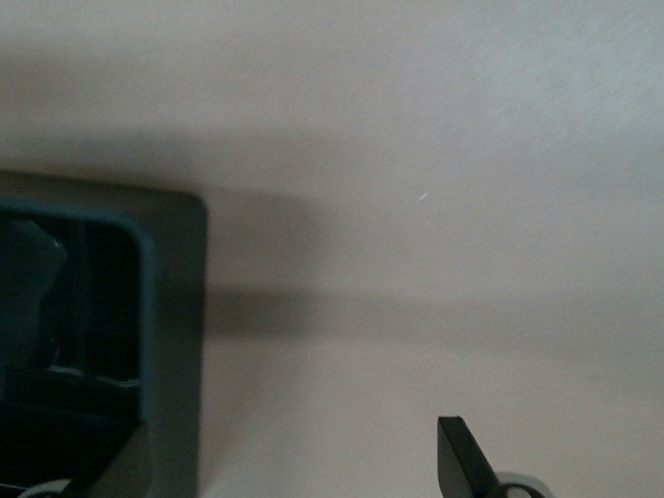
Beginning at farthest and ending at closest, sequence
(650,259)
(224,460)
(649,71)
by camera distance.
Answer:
(224,460), (650,259), (649,71)

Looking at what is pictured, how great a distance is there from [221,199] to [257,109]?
0.054 m

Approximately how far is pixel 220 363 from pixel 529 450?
0.657ft

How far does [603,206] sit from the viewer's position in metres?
0.264

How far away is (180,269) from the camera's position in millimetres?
223

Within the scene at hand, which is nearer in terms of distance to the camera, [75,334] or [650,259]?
[650,259]

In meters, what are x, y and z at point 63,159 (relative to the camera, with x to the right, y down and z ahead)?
(-0.152, -0.051, 0.274)

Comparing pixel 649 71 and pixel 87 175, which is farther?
pixel 87 175

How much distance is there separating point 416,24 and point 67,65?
0.616ft

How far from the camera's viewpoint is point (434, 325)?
28.8cm

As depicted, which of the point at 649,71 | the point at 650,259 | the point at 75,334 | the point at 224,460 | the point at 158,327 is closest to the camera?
the point at 158,327

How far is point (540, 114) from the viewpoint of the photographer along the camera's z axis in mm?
254

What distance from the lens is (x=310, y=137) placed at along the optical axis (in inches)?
10.43

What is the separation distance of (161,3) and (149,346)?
17.9cm

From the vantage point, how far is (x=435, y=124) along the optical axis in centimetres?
25.9

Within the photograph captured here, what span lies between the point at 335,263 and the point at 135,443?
16.2 centimetres

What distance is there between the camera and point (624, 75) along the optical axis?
9.69 inches

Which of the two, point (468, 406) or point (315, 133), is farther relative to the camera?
point (468, 406)

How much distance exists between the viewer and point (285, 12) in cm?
25.0

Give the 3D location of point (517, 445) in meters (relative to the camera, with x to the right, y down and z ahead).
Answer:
(0.116, 0.123, 0.305)

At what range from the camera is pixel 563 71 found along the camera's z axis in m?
0.248

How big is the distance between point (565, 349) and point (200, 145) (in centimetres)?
24.0

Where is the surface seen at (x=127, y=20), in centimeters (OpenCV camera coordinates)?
(-10.8, -12.1, 25.6)
